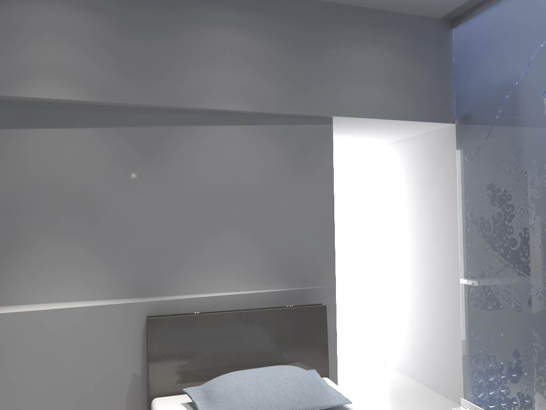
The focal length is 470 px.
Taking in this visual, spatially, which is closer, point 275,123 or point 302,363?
point 302,363

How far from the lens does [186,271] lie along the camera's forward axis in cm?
279

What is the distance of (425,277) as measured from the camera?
3.74 metres

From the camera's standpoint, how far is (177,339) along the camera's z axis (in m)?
2.54

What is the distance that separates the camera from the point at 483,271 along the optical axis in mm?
3096

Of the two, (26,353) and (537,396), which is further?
(537,396)

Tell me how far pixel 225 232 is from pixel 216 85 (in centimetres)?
88

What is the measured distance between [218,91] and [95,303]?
4.58ft

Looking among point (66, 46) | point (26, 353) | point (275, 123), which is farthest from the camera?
point (275, 123)

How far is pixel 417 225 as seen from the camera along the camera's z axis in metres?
3.84

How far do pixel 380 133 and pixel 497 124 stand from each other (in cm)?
93

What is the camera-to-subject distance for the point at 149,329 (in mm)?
2503

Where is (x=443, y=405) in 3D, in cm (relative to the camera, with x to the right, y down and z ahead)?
(121, 142, 335)

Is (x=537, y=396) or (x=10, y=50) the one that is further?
(x=537, y=396)

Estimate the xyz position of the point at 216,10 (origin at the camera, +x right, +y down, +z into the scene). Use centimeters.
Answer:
(-34, -116, 284)

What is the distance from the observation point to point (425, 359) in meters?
3.74

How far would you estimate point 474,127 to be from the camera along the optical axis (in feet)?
10.4

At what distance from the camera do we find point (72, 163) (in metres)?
2.63

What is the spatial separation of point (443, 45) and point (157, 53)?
2013 millimetres

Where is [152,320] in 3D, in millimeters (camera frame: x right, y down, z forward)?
(-639, 613, 2512)

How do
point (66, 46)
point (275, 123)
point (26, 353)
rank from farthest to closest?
1. point (275, 123)
2. point (66, 46)
3. point (26, 353)

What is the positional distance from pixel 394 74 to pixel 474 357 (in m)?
1.99

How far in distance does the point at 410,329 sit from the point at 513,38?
233 centimetres
